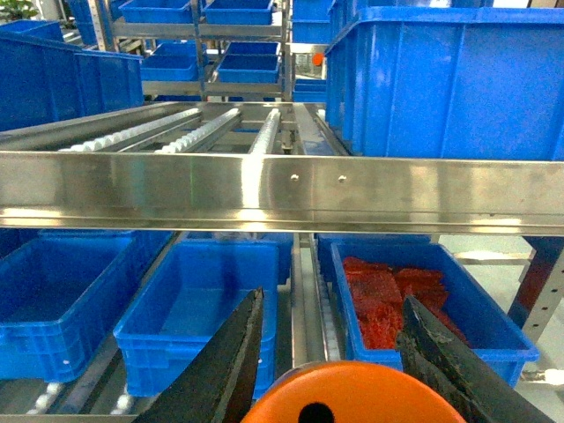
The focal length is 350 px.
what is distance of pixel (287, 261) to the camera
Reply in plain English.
Pixel (287, 261) appears at a camera distance of 1.127m.
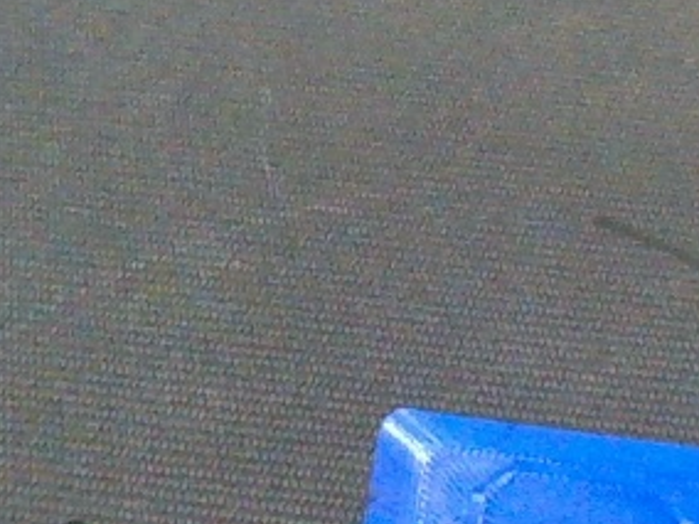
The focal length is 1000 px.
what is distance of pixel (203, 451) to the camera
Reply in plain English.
Pixel (203, 451) appears at a camera distance of 0.192m.
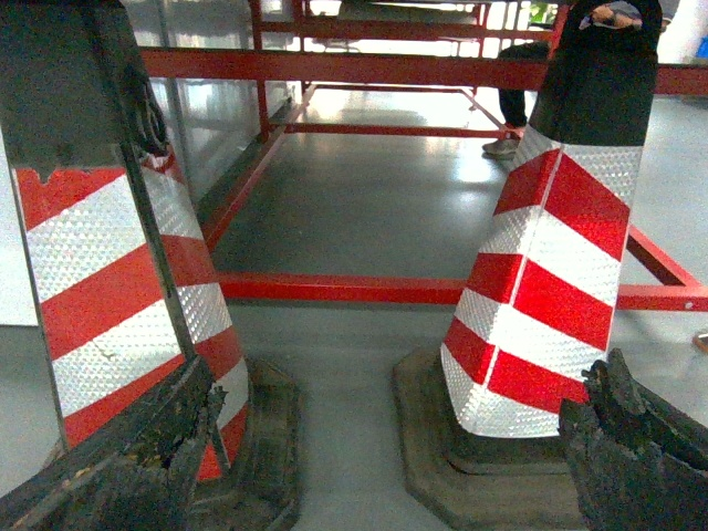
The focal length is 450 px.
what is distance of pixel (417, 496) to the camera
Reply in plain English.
Pixel (417, 496) appears at a camera distance of 0.647m.
